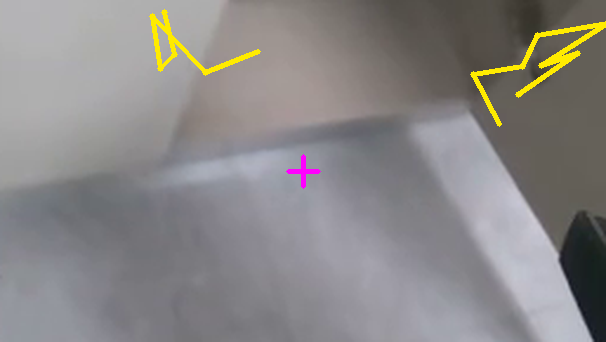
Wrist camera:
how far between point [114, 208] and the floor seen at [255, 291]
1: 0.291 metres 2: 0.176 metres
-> 2
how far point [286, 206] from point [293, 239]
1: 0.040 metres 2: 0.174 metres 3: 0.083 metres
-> 1
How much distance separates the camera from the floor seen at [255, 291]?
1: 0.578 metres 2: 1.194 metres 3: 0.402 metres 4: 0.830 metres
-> 4
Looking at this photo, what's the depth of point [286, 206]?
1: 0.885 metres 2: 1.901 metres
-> 1
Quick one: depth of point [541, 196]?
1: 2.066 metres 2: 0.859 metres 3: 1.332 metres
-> 2
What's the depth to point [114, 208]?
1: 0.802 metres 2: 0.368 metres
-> 1
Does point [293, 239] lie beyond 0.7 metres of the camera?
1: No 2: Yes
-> 2
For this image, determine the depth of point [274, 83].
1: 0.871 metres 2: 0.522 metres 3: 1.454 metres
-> 1
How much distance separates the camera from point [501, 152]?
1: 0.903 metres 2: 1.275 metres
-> 1
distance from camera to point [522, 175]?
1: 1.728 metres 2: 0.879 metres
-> 2
